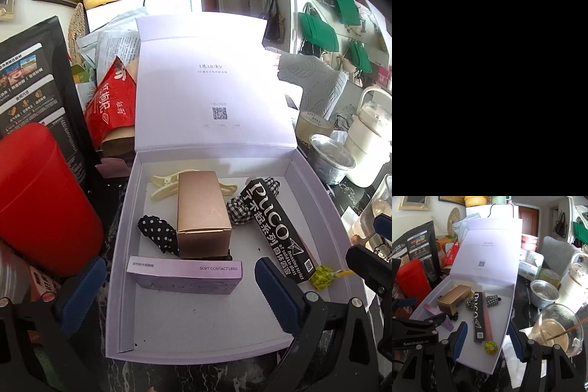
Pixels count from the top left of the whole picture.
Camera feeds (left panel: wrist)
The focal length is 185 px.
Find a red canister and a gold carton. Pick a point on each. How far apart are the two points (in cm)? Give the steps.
Red canister: pixel (32, 196), depth ~ 10.3 cm
Gold carton: pixel (203, 208), depth ~ 16.1 cm
Offset across the image ~ 12.8 cm
Depth offset = 16.1 - 10.3 = 5.8 cm
Distance = sqrt(offset across the image**2 + depth offset**2) = sqrt(12.8**2 + 5.8**2) = 14.1 cm
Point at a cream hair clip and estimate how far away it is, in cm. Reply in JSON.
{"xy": [163, 187], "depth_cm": 22.7}
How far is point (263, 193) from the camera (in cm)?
17.2
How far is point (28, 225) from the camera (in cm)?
10.7
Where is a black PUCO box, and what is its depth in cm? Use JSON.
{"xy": [273, 229], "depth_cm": 16.5}
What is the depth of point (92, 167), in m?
0.255
